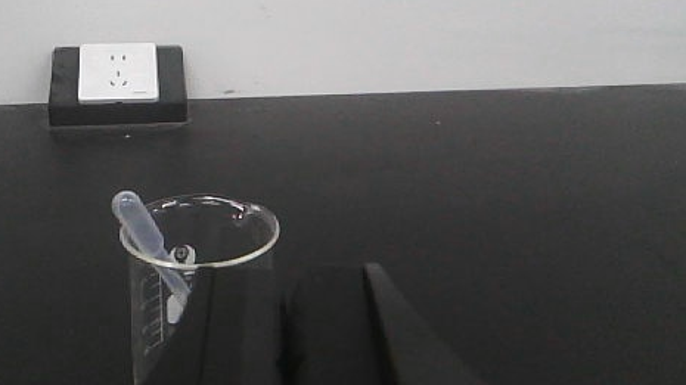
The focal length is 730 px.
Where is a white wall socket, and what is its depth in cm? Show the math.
Location: (115, 71)
Edges: (78, 73), (157, 73)
Apparent span = 157 − 78 = 79 px
True span ≈ 8.6 cm
Depth = focal length × true span / apparent span = 730 × 8.6 / 79 = 79.5 cm
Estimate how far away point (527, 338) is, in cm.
43.9
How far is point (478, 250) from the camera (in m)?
0.543
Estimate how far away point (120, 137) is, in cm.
76.0
